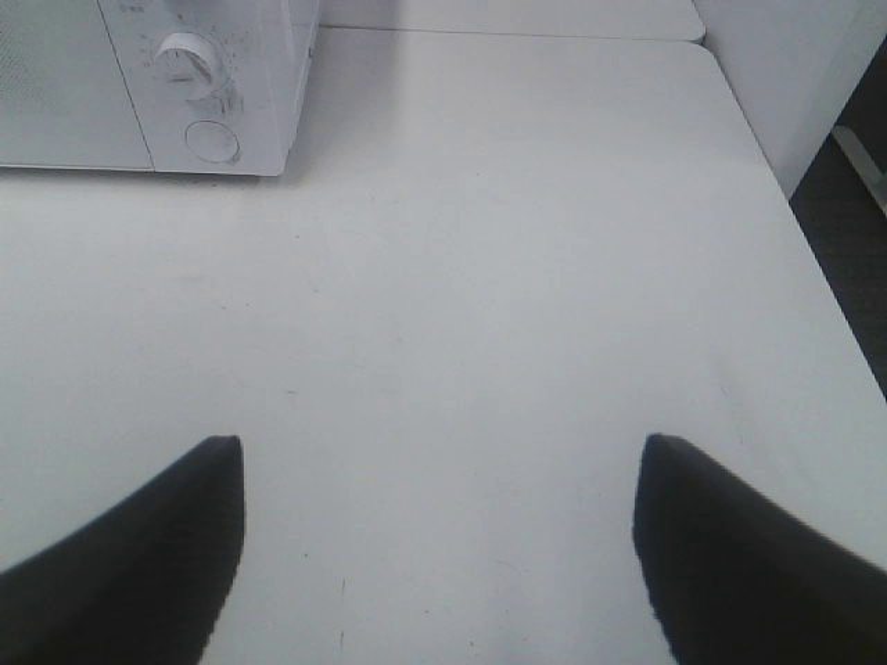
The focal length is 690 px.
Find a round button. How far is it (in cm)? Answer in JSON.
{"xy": [211, 142], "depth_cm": 48.8}
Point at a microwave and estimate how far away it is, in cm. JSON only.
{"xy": [186, 86], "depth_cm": 43.5}
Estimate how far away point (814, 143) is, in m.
0.562
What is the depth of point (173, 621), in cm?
9.1
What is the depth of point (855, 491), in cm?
39.1
